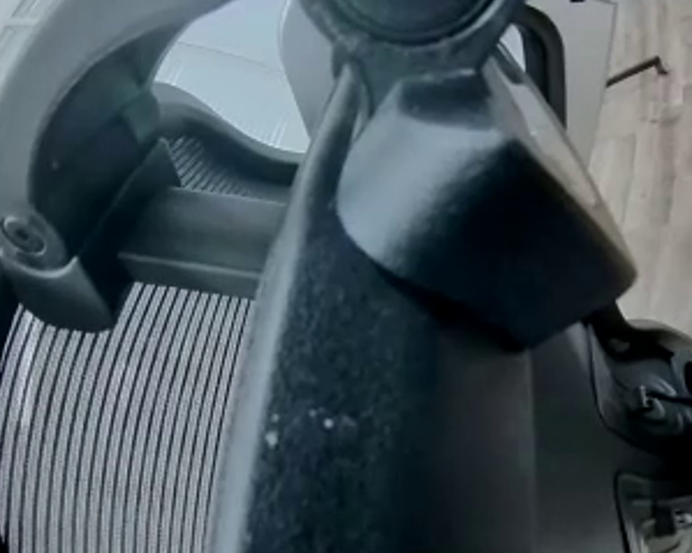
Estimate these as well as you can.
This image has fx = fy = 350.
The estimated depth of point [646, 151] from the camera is 41 inches.
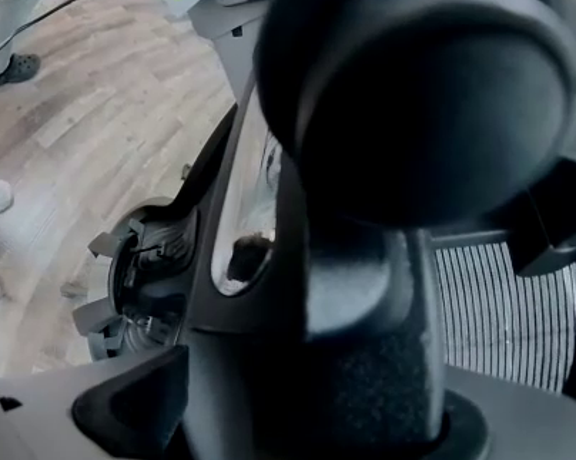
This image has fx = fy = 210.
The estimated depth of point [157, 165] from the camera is 37 inches.
